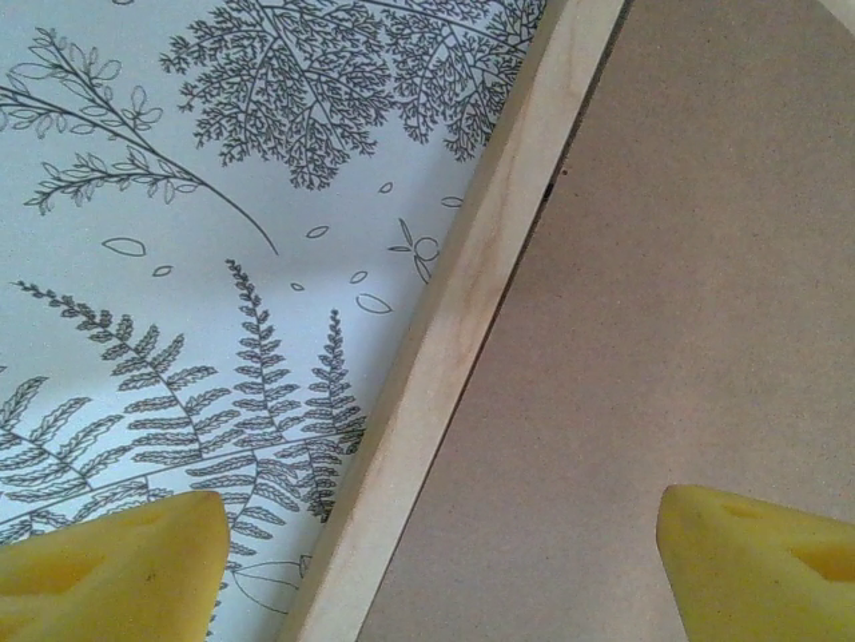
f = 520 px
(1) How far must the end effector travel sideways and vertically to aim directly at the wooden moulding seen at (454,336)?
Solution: The offset is 0.004 meters right and 0.012 meters up.
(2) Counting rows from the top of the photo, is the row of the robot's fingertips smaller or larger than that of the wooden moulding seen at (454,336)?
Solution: The row number is larger for the robot's fingertips.
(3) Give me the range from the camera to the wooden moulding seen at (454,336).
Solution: About 0.130 meters from the camera.
